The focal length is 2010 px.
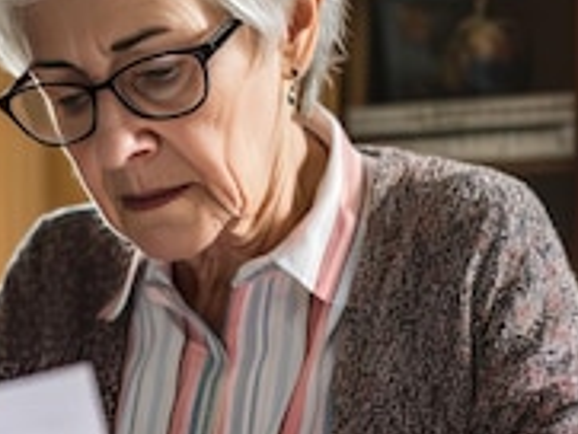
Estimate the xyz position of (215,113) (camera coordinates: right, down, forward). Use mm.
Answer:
(-53, -75, 1467)

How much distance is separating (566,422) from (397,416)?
0.51 ft

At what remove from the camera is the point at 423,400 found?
141cm

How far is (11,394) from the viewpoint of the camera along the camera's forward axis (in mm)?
804

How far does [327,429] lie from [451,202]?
0.62 feet

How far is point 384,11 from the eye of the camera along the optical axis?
2520mm

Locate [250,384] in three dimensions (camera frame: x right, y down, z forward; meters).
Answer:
(-0.03, 0.13, 1.52)

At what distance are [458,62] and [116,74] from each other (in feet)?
3.58

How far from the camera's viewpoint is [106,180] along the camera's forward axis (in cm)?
147

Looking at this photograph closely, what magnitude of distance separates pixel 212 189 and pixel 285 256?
0.27 ft

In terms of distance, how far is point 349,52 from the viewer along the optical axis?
2515 mm

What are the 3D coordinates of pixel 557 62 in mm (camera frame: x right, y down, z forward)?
(308, -178, 2395)

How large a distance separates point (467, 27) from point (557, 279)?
107cm

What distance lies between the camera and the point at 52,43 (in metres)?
1.46

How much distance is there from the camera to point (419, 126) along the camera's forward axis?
247cm

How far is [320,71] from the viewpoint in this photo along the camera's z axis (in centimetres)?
164

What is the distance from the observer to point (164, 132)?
4.77 feet

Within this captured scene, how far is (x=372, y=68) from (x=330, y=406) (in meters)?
1.10
